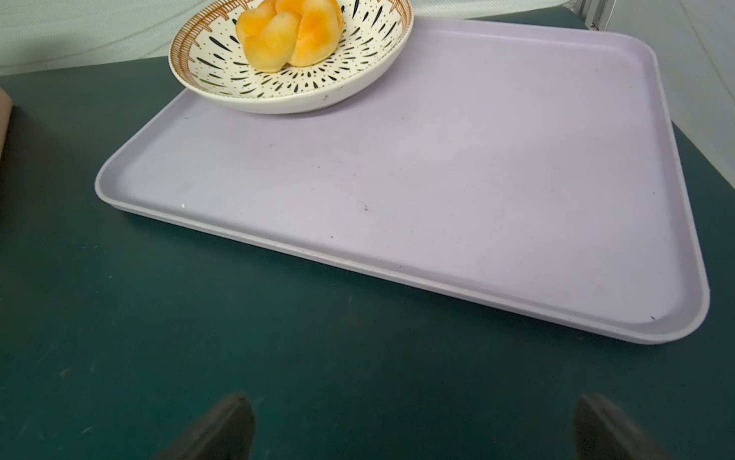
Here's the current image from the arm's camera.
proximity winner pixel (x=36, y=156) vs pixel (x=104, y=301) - pixel (x=104, y=301)
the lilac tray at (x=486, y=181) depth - 9.2 inches
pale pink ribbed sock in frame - no
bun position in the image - (x=290, y=27)
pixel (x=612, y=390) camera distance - 6.0 inches
